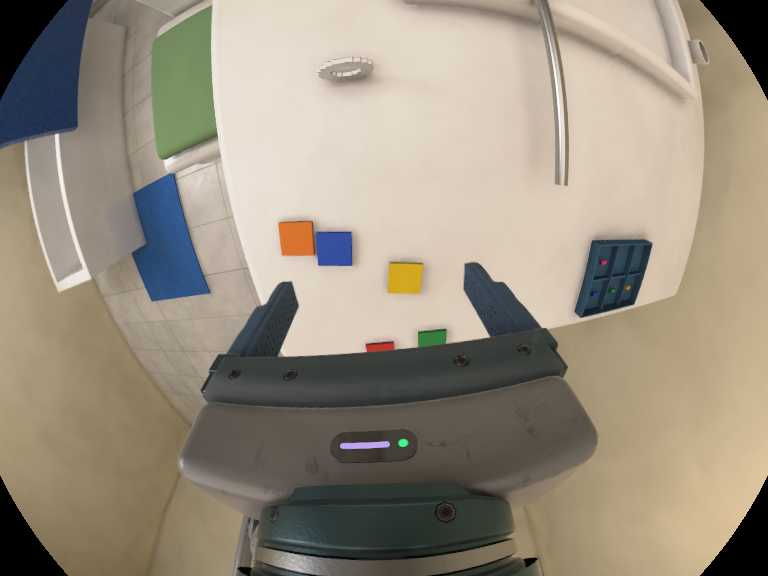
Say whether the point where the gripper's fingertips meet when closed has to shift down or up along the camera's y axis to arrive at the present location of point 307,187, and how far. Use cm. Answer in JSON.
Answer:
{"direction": "up", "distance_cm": 11.6}

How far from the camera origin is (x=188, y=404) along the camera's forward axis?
6.497 ft

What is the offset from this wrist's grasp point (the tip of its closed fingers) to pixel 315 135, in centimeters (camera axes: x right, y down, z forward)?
(-7.4, -17.0, 8.4)

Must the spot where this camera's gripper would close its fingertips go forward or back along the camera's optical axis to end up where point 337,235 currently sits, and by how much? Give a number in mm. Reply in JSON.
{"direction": "forward", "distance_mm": 137}

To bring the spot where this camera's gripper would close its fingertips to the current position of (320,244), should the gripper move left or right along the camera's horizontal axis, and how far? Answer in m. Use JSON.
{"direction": "left", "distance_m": 0.074}

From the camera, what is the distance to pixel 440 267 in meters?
0.332

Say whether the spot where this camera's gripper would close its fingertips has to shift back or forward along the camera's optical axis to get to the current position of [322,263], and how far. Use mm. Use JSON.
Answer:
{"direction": "forward", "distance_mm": 154}

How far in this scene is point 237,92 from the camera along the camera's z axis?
210 mm

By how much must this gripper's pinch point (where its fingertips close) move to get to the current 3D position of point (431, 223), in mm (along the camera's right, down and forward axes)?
(61, -77, 140)

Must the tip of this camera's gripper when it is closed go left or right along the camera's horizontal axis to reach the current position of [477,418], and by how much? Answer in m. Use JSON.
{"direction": "right", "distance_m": 0.025}

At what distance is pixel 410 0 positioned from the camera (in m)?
0.157

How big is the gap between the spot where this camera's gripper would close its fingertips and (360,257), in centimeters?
16.5

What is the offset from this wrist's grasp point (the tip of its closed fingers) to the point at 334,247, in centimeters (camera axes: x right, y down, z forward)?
(-5.7, -4.8, 14.5)

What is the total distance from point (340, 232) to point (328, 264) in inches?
1.77

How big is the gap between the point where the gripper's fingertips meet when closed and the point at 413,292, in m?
0.184

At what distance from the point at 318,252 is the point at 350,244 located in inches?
1.64

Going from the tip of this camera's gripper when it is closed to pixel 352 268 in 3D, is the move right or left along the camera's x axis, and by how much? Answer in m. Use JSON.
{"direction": "left", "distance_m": 0.037}

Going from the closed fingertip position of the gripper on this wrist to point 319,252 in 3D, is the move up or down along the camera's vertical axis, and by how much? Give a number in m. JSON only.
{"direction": "up", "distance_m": 0.042}

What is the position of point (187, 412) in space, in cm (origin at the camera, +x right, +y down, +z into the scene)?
(-221.4, 140.3, 206.8)

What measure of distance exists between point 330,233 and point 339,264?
0.137 feet
